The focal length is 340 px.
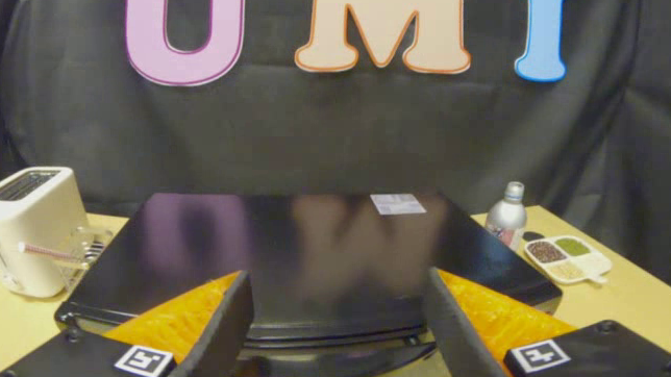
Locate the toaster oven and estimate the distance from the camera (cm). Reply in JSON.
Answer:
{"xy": [305, 262], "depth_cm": 24.3}

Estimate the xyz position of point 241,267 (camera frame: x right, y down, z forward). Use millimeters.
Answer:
(-66, 65, 230)

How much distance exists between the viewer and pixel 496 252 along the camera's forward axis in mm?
253

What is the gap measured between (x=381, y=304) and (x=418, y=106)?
1.756 feet

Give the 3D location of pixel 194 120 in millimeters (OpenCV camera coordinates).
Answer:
(-273, -143, 605)

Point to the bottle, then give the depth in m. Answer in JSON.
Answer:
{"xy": [506, 211], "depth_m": 0.441}

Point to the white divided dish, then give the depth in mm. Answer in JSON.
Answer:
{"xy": [566, 257], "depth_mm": 498}

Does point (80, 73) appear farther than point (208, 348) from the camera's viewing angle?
Yes

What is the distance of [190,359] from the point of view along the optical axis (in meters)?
0.080

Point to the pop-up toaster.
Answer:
(24, 227)

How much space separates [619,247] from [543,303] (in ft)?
3.123

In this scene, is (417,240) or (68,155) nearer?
(417,240)

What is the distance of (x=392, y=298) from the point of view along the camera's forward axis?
20.5 centimetres

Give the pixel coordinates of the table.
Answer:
[639,300]

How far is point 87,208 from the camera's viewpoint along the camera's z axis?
2.184 feet

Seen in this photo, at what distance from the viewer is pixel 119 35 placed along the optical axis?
504 millimetres

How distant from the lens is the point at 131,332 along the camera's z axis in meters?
0.089

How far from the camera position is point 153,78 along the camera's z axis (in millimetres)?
556

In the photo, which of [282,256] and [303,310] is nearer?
[303,310]

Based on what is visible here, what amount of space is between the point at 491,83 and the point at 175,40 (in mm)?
650

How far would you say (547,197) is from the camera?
80.5 centimetres

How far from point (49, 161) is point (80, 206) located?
0.950 feet
